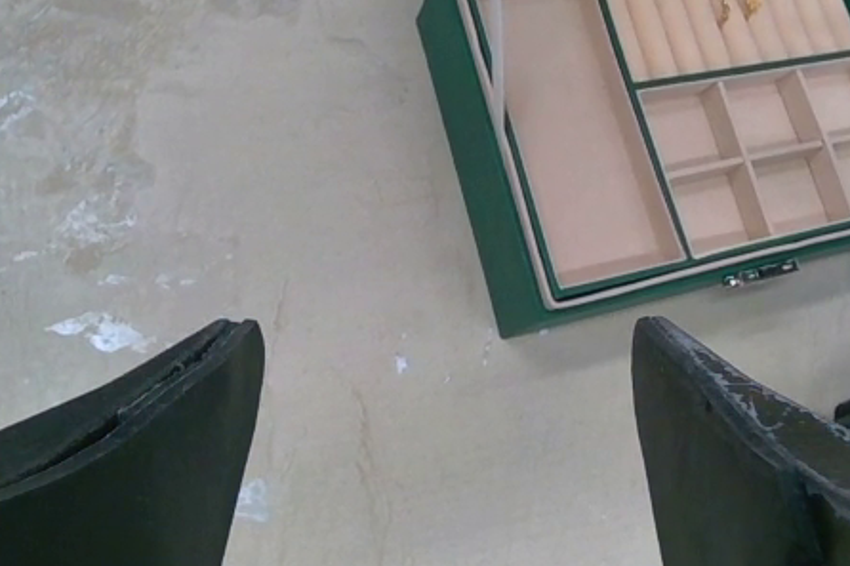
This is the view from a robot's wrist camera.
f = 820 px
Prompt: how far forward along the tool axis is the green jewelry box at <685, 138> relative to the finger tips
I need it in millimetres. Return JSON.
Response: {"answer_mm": 209}

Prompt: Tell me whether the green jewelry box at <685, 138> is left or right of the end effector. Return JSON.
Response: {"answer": "right"}

